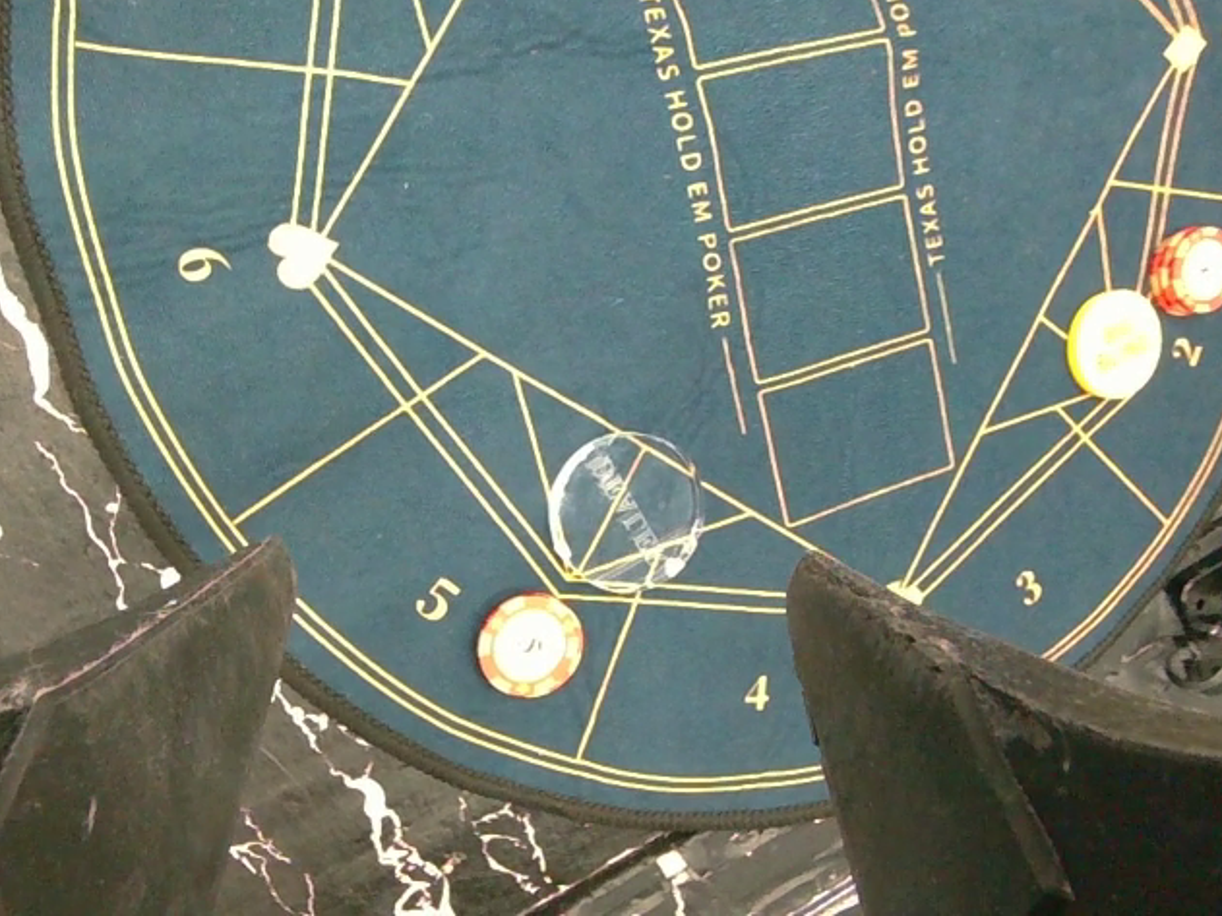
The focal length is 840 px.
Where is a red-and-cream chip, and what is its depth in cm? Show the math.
Location: (529, 641)
Endpoints: (503, 691), (558, 598)
Size in pixels = √((558 - 503)² + (691 - 598)²) = 108 px
Real size ≈ 4.1 cm
Depth = focal length × real size / size in pixels = 840 × 4.1 / 108 = 31.9 cm
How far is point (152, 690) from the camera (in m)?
0.10
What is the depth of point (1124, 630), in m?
0.42
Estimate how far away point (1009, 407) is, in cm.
38.2
